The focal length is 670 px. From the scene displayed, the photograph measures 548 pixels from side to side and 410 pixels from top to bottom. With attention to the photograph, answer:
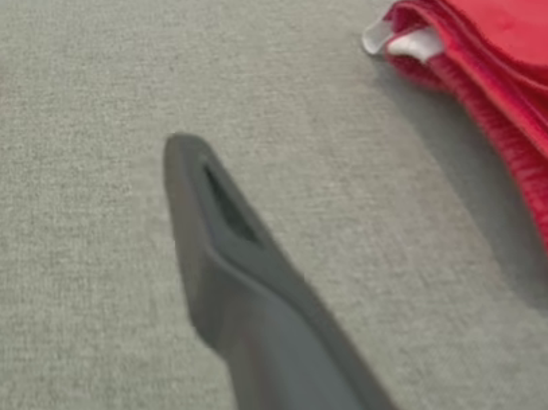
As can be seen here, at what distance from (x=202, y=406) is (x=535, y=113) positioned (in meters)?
0.115

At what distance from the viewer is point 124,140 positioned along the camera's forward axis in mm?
226

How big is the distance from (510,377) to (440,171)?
0.069 meters

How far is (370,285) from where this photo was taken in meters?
0.197

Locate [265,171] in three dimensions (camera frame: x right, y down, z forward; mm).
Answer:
(-3, -11, 222)

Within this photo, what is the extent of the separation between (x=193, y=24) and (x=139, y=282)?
14.8 cm

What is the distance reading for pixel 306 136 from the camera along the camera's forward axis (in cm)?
23.8

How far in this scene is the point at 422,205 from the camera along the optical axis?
0.723 feet

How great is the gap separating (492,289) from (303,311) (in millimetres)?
132

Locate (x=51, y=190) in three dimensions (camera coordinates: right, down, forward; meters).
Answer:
(-0.069, -0.004, 0.204)

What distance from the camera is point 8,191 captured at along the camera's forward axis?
200 millimetres

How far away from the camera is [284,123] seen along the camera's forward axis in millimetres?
242

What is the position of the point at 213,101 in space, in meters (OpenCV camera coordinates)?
(-0.021, -0.038, 0.248)

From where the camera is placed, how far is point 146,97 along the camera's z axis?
0.246 m

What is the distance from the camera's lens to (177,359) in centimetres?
17.2

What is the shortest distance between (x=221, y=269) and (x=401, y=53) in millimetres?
181

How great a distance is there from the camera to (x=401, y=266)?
20.3 cm
